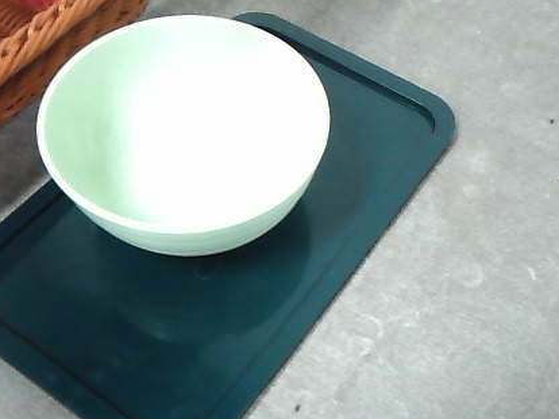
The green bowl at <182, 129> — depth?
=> I'd say 0.335m.
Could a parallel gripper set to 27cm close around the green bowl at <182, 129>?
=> Yep
